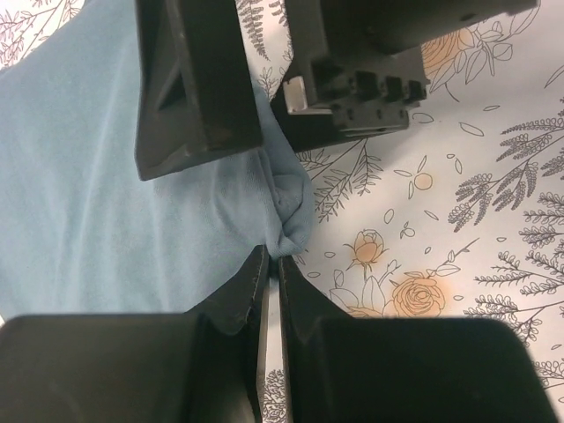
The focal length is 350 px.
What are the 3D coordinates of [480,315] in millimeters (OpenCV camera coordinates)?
(109, 54, 182)

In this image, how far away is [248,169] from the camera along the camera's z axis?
158 millimetres

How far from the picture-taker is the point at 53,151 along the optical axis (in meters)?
0.210

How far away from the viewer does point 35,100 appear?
0.215 m

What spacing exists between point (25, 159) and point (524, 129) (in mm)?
288

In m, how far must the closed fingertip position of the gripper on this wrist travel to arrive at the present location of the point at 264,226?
0.013

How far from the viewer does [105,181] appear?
0.196 meters

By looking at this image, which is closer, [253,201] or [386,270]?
[253,201]

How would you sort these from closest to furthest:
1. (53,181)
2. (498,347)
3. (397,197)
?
(498,347) < (397,197) < (53,181)

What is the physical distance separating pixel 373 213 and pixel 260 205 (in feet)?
0.239

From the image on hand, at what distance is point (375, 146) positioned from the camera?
190 millimetres

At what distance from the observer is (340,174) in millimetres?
196

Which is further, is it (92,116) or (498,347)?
(92,116)

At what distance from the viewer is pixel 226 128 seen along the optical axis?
96 mm

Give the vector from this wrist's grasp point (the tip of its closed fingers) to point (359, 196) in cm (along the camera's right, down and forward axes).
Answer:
(4.9, -2.8, 4.4)

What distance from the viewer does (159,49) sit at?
120 mm

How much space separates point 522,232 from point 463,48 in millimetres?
98

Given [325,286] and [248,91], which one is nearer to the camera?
[248,91]

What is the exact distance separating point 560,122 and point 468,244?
72 millimetres

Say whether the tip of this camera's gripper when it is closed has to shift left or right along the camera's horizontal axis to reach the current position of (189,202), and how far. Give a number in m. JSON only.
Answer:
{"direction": "left", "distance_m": 0.042}

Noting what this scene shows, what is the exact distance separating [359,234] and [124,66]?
16.8cm

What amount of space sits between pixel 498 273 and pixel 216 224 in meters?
0.148

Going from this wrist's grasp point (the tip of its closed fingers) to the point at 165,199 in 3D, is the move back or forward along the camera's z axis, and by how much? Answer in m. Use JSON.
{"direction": "forward", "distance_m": 0.033}

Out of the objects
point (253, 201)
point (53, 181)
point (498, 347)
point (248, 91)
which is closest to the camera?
point (498, 347)

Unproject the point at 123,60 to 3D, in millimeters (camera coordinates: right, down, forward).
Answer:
(-89, -90, 201)

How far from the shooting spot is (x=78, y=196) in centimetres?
20.8

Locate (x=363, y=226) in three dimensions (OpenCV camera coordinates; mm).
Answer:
(50, 6, 194)
